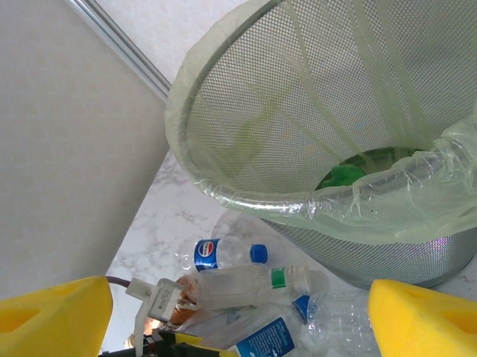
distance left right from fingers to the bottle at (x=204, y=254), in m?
left 0.058 metres
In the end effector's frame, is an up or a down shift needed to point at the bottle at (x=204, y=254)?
down
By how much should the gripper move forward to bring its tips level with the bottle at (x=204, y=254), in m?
about 0.307 metres
